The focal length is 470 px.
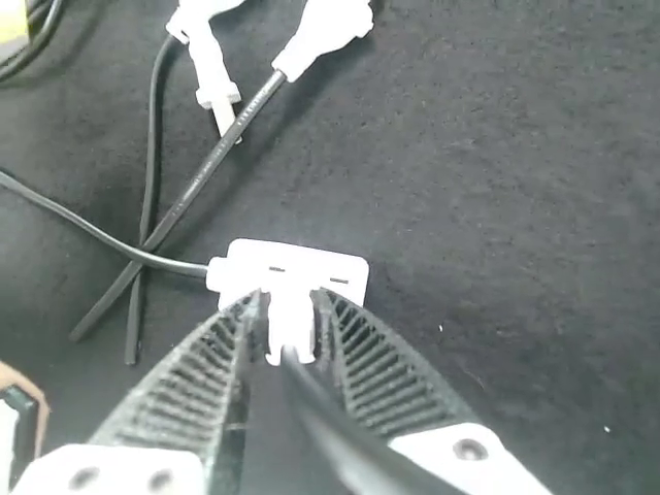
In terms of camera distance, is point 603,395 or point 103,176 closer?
point 603,395

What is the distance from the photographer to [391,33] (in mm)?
182

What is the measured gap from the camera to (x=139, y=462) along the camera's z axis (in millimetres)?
73

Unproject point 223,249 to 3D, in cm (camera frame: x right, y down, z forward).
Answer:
(-3.9, 0.3, 18.2)

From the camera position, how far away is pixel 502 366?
0.554ft

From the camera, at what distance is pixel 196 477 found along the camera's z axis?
0.236 feet

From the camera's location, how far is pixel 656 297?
0.166m

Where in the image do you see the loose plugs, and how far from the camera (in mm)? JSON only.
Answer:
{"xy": [206, 73], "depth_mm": 179}

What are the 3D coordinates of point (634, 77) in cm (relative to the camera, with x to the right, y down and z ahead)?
(11.4, -6.0, 17.2)

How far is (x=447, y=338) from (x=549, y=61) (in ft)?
0.360

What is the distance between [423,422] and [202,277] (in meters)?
0.119

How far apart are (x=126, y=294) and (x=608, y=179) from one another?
186 mm

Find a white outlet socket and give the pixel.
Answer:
[291,273]

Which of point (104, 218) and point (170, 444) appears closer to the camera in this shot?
point (170, 444)

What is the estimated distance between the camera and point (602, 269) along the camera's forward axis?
0.168 meters

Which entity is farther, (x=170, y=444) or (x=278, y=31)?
(x=278, y=31)

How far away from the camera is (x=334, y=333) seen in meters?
0.111

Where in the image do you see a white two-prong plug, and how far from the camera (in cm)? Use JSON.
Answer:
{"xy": [291, 329], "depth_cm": 12.0}

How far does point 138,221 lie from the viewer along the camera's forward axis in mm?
186

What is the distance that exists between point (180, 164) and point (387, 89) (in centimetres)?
8.6
